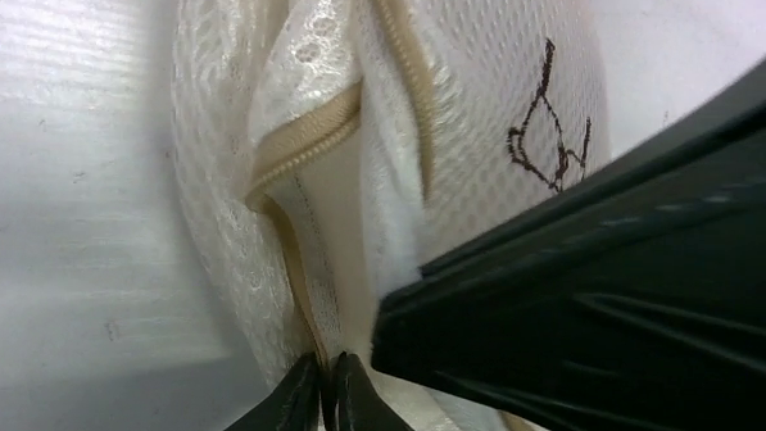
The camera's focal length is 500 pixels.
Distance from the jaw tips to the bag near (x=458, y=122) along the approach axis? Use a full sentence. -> In the pointing direction, the distance still to close between the jaws and the bag near (x=458, y=122) is 2.4 cm.
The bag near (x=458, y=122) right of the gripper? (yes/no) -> Yes
